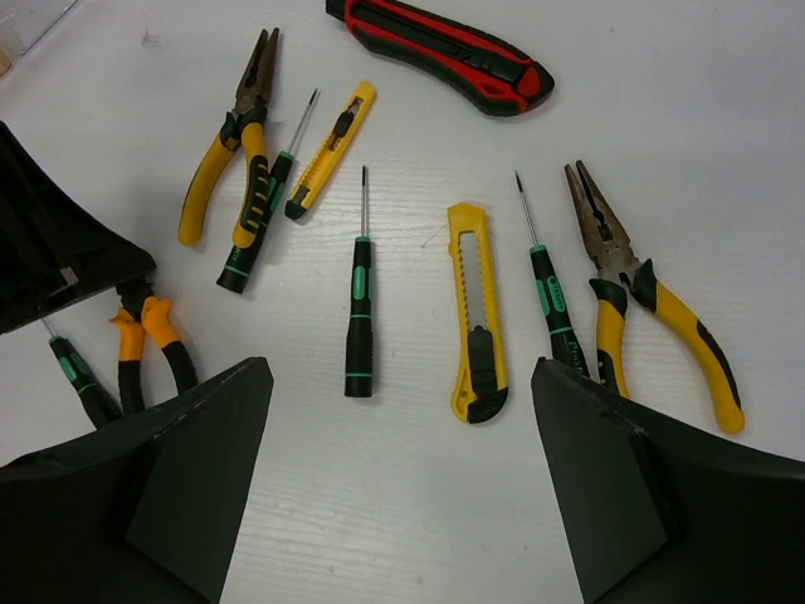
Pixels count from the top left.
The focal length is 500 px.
* **lateral correction for the black-green screwdriver near (566,346):** 89 mm right
* **the red-black utility knife near (505,82) lateral side:** Right
* **side shift to align with the yellow utility knife near (482,384):** 46 mm right
